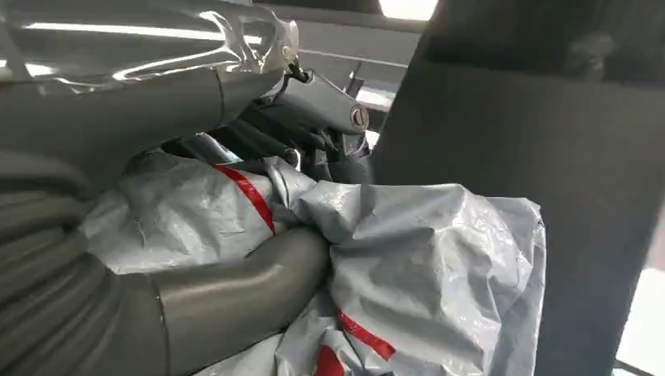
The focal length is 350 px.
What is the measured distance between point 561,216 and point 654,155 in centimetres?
3.8

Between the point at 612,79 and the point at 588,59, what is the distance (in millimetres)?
13

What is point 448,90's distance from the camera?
0.550ft

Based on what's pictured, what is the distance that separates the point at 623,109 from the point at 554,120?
0.078 ft

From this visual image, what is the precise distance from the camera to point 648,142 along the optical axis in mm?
127

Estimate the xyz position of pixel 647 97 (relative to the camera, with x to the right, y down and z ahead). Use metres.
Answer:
(0.122, -0.035, 0.130)

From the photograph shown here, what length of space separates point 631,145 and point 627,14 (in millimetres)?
57

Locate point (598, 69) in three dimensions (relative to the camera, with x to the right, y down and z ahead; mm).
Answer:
(111, -49, 141)

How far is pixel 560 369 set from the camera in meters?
0.122

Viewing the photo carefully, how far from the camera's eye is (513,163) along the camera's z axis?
5.78 inches

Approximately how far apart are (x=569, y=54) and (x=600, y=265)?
0.089 meters

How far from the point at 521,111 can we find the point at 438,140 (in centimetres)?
3.7

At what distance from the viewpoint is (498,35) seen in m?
0.163

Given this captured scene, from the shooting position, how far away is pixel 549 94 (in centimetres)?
14.7

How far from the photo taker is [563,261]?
129 mm

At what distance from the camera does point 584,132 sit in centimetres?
13.8

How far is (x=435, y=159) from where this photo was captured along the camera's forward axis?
16.2 cm

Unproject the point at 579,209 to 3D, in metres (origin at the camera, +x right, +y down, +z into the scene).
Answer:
(0.096, 0.008, 0.131)
